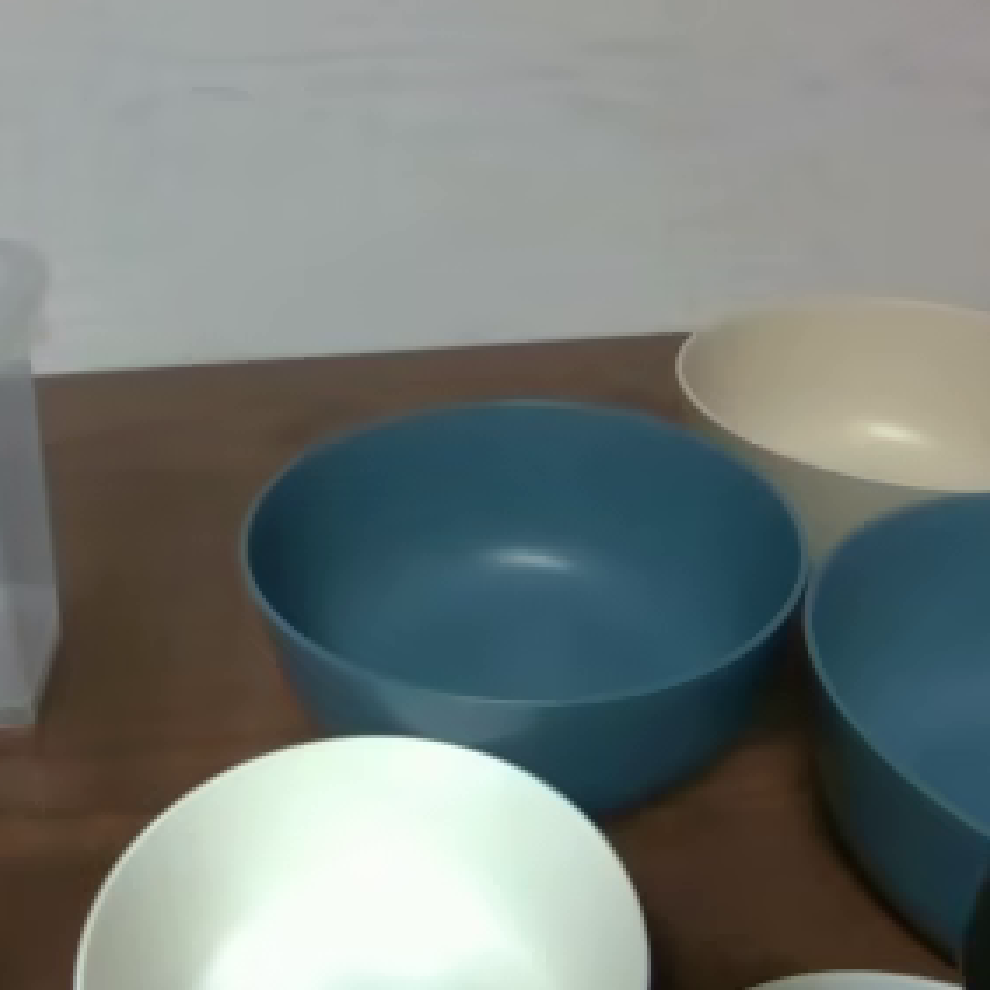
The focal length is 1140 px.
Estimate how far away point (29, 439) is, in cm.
34.8
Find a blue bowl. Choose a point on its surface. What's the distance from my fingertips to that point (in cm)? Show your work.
Where the fingertips would meet: at (403, 926), depth ≈ 9.5 cm
Blue bowl: at (529, 564), depth ≈ 41.5 cm
Ahead = object depth − fingertip depth = 41.5 − 9.5 = 32.0 cm
Right of the fingertips ≈ 4.5 cm
Down from the fingertips ≈ -1.5 cm
Distance = √(ahead² + right² + down²) = √(32.0² + 4.5² + (-1.5)²) = 32.3 cm
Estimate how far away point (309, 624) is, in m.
0.372
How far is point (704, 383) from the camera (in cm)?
46.4
